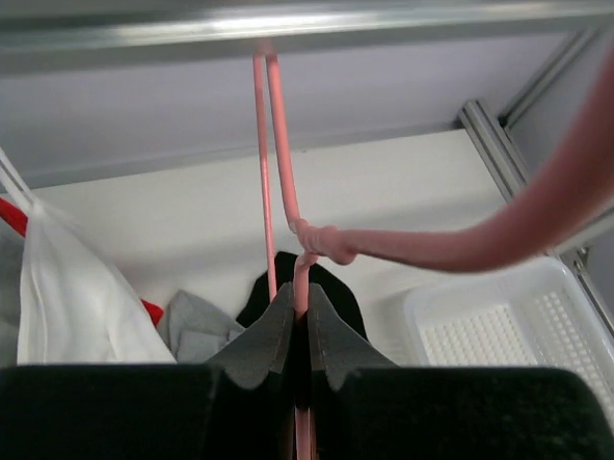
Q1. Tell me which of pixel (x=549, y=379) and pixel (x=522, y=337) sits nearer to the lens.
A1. Pixel (x=549, y=379)

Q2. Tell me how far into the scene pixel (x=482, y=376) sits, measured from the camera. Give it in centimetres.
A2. 3.3 cm

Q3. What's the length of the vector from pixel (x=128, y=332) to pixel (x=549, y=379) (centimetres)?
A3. 44.3 cm

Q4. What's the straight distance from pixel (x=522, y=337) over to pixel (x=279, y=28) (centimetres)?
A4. 64.0 cm

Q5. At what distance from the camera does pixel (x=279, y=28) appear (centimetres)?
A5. 12.6 cm

